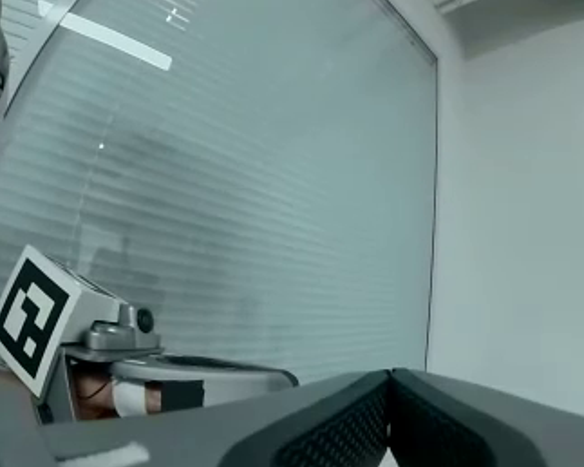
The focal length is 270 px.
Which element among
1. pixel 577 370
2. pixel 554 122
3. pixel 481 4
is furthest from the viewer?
pixel 481 4

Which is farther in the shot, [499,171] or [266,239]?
[499,171]

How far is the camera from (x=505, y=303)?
0.801 metres

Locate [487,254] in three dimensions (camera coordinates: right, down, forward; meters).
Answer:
(0.773, 0.083, 0.903)

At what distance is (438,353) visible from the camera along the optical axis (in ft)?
2.772

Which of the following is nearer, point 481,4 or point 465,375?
point 465,375

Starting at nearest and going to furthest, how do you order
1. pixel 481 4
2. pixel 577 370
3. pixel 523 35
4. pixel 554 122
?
pixel 577 370, pixel 554 122, pixel 523 35, pixel 481 4

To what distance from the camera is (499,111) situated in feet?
3.213

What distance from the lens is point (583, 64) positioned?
0.648 meters

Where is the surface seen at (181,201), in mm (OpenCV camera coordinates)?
(-209, -59, 541)

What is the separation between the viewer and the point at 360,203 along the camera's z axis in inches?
29.69

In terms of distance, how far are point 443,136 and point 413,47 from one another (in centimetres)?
41.1

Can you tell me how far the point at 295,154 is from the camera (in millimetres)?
666

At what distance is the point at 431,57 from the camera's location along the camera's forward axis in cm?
101.4

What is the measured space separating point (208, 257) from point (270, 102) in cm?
37.4

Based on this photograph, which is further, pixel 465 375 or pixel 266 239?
pixel 465 375

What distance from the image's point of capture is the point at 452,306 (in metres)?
0.883

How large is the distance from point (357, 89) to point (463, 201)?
0.662m

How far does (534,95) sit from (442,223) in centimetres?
81.8

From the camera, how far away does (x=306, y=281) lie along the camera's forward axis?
2.139 ft

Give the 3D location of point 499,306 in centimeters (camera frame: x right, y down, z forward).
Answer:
(77.6, 29.2, 81.6)

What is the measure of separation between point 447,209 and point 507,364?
66.7 centimetres

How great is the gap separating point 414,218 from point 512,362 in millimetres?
682
